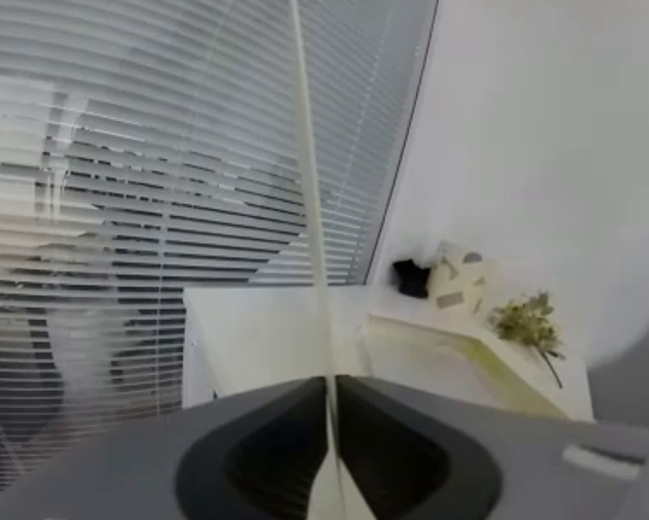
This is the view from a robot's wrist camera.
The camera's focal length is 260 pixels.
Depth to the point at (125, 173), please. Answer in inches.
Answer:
approximately 13.5in
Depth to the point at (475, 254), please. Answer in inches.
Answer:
approximately 25.9in
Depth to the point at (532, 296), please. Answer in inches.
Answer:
approximately 21.6in
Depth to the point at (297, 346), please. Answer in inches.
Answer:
approximately 14.7in
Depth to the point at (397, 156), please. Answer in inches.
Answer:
approximately 27.3in
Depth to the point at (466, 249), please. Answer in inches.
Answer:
approximately 26.3in
